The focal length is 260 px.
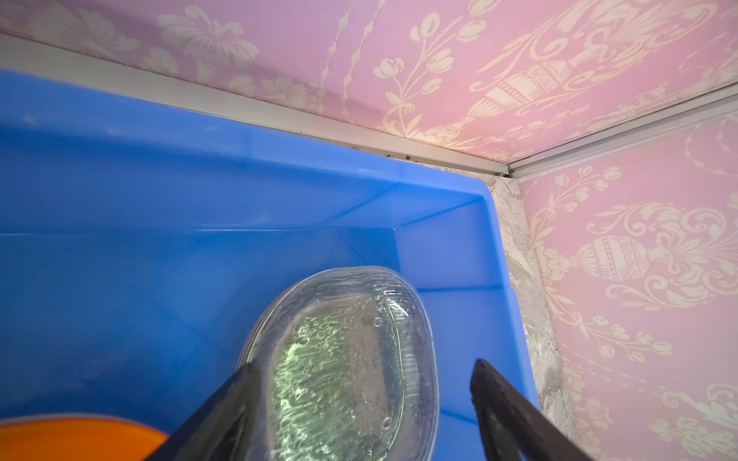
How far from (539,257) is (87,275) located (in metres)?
0.687

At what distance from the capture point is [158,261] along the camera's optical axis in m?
0.135

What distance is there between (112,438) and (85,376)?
0.033m

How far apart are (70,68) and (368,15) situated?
6.80 inches

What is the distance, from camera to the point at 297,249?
0.614 feet

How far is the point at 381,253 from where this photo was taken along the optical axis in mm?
240

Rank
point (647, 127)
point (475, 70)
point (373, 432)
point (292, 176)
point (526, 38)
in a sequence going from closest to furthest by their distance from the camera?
point (292, 176), point (373, 432), point (526, 38), point (475, 70), point (647, 127)

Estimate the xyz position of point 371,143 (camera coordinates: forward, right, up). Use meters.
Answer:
(0.299, 0.006, 0.091)

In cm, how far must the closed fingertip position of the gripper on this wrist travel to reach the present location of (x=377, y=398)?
12.0

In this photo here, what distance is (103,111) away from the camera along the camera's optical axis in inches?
2.41

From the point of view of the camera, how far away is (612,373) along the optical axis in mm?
494

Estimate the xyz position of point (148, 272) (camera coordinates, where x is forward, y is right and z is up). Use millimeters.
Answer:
(132, -111, -22)

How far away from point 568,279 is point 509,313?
480 millimetres

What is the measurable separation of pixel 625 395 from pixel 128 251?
754 mm

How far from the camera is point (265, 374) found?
135 millimetres

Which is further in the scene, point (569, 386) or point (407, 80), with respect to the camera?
point (569, 386)

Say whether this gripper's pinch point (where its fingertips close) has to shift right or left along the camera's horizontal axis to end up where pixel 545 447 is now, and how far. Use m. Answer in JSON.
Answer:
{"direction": "right", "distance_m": 0.040}

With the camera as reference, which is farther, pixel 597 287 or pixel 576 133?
pixel 597 287

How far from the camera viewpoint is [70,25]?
13.4cm

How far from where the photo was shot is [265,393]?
134mm

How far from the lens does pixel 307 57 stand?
0.601 ft

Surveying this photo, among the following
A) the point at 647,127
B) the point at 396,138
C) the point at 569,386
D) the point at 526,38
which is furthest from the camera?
the point at 569,386

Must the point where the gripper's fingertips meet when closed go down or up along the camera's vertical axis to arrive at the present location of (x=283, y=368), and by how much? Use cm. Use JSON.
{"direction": "down", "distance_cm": 2.6}

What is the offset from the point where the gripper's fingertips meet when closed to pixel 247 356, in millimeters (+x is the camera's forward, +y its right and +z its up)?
(36, -60, -11)

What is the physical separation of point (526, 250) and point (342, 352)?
1.491 feet

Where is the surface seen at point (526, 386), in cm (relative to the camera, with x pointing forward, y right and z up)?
(17.5, 10.9, -10.2)

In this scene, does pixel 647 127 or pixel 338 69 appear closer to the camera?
pixel 338 69
